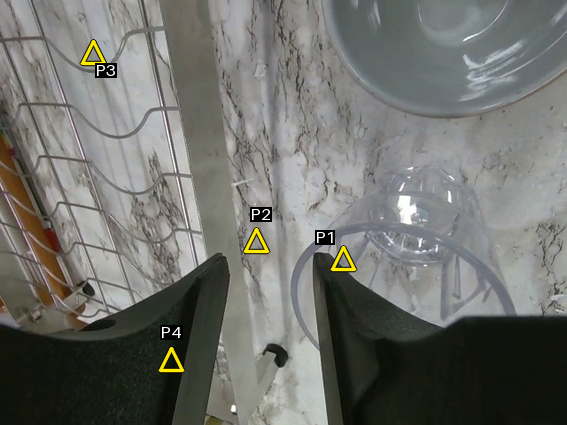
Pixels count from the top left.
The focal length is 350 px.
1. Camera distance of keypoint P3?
Depth: 251 millimetres.
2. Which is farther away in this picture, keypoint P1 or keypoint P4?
Looks like keypoint P1.
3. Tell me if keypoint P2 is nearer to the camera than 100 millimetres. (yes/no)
No.
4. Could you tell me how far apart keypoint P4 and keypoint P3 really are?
About 260 millimetres, straight-line.
